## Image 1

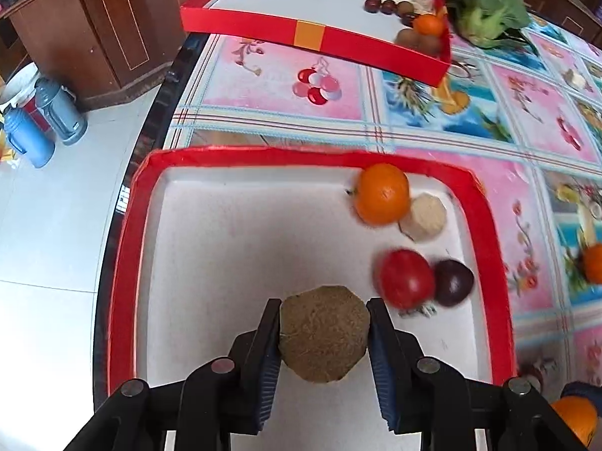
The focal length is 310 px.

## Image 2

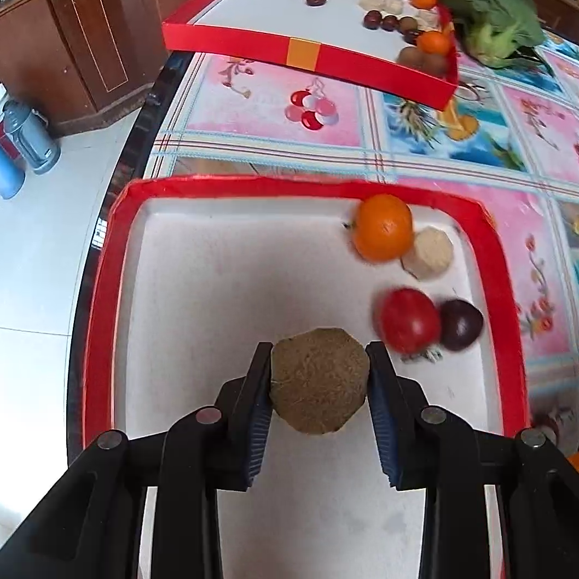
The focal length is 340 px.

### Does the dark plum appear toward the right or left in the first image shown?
right

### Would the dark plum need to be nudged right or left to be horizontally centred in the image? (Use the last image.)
left

